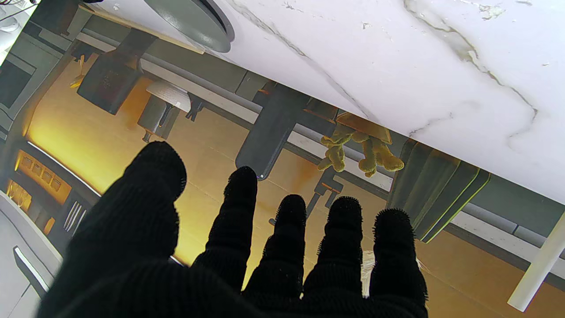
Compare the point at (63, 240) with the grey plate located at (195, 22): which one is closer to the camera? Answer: the grey plate located at (195, 22)
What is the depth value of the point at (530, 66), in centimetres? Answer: 17.5 centimetres
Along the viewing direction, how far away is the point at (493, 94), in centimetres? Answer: 22.3 centimetres
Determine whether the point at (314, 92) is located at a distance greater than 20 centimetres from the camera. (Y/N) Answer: Y
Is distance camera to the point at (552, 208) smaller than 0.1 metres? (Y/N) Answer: N
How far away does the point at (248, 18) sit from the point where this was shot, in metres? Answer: 0.335 metres
